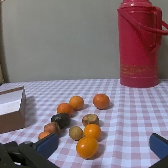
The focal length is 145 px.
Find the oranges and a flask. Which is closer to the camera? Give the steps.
Oranges: at (87, 147), depth ≈ 20.4 cm
Flask: at (138, 46), depth ≈ 44.8 cm
Comparison: 20.4 < 44.8
Closer to the camera: oranges
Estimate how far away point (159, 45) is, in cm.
42.4
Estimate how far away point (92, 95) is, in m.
0.464
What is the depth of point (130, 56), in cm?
47.5
